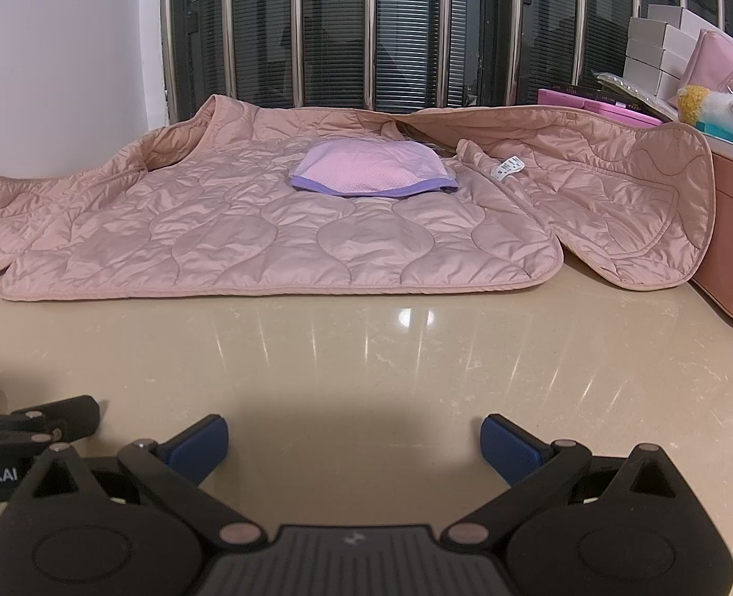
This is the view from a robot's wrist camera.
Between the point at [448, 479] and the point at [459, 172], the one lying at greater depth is the point at [459, 172].
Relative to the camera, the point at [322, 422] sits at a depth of 6.2 inches.
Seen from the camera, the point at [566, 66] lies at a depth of 23.1 inches.
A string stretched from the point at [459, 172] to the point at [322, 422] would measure 14.7 inches.
